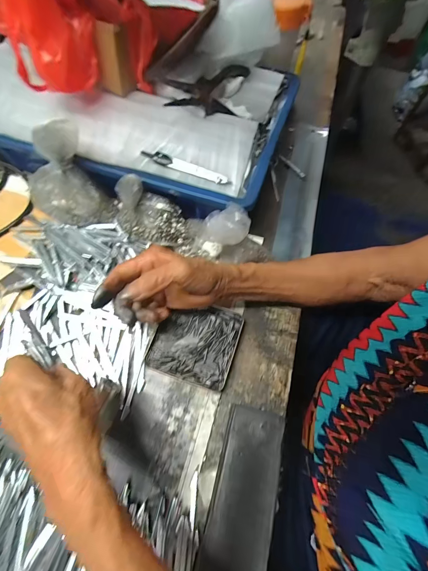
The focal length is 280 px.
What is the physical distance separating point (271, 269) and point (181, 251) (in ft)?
0.411

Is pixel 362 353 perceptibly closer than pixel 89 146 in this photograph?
Yes

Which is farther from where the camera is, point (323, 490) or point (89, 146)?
point (89, 146)

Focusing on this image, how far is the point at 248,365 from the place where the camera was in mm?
330

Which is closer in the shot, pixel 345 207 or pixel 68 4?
pixel 68 4

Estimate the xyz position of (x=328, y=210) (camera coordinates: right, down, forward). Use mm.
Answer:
(484, -319, 1191)

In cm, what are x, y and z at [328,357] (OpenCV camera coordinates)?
(17.5, 11.1, 43.0)

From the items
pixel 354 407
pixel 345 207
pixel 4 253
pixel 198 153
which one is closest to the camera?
pixel 354 407

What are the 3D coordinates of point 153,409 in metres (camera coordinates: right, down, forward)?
(-0.067, 0.137, 0.309)

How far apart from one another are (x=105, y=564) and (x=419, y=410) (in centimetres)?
21.7

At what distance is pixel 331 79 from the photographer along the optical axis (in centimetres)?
57.0

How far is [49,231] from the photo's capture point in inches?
15.42

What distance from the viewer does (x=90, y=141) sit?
361 mm

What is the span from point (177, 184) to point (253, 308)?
0.590 ft

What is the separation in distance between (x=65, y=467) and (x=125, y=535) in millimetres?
52

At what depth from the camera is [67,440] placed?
17.4 cm

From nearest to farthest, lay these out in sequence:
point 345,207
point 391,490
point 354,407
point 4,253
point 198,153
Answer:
point 391,490, point 354,407, point 198,153, point 4,253, point 345,207

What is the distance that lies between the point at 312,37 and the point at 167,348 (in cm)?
76.5

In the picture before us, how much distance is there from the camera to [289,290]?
32.5cm

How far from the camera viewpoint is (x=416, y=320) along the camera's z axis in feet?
0.880

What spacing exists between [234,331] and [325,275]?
123 mm

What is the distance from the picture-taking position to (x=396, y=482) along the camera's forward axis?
0.676 feet

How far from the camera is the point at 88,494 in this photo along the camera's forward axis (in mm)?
163
